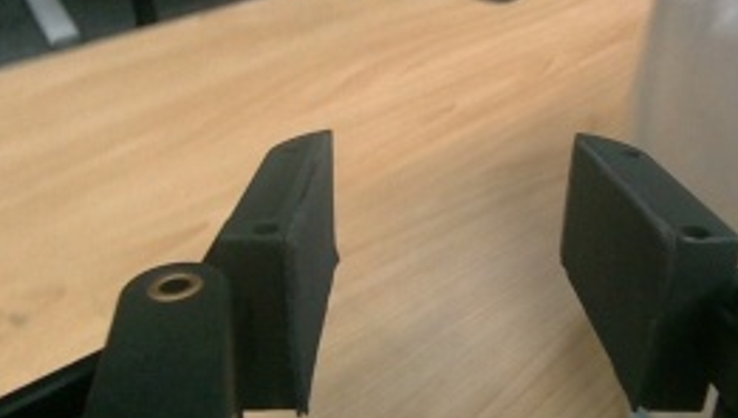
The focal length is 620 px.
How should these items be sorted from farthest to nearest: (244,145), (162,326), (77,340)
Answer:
1. (244,145)
2. (77,340)
3. (162,326)

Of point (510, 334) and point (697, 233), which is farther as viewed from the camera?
point (510, 334)

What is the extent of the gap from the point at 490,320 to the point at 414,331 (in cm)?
3.7

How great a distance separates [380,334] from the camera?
0.288 m

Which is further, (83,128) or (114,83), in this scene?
(114,83)

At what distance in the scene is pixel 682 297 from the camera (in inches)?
2.98

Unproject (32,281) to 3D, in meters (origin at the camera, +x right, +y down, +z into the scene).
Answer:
(-0.159, 0.034, 0.300)

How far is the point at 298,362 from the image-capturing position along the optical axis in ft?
0.274

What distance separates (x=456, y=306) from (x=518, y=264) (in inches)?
1.70

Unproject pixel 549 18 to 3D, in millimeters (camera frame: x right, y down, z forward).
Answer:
(148, -156, 486)

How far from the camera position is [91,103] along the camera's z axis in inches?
15.33

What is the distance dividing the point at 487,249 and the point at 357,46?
0.199m

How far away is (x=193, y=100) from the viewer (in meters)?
0.395

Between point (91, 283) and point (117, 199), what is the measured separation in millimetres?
55

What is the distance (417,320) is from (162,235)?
0.449 ft

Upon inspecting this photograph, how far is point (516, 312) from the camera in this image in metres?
0.298

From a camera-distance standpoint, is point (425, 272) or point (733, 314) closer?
point (733, 314)

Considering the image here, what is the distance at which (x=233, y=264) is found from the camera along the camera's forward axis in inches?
3.09

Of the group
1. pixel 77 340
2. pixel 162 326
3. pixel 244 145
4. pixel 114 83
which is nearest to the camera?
pixel 162 326

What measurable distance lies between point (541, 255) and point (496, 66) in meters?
0.171

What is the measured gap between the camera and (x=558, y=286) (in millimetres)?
309

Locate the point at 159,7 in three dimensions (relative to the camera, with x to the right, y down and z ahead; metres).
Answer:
(-0.542, -0.527, 1.583)

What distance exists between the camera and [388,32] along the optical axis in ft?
1.510
